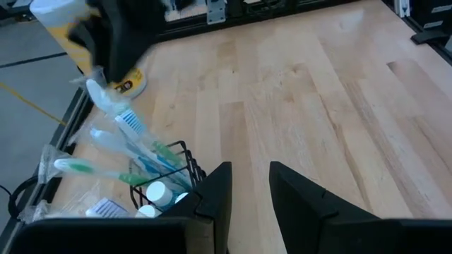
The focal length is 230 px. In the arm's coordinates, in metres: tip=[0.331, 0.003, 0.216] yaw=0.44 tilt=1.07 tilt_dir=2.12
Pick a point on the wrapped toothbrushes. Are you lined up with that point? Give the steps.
Wrapped toothbrushes: at (99, 89)
Spot straight below the gripper: below the picture
Gap right in the picture ≈ -0.137 m
Gap up in the picture ≈ 0.111 m
Picture right, in the arm's axes = (cos(yaw), sin(yaw)) = (cos(0.44), sin(0.44)) = (0.905, 0.426)
Picture up, in the arm's axes = (-sin(yaw), cos(yaw)) = (-0.426, 0.905)
Move = gap right × picture right + gap up × picture up = -0.137 × (0.905, 0.426) + 0.111 × (-0.426, 0.905) = (-0.171, 0.042) m
Target = tip + move = (0.331, 0.003) + (-0.171, 0.042) = (0.160, 0.045) m
Length of the move = √((-0.171)² + 0.042²) = 0.176 m
Lined up (within 0.02 m)? 0.176 ≥ 0.02, so no
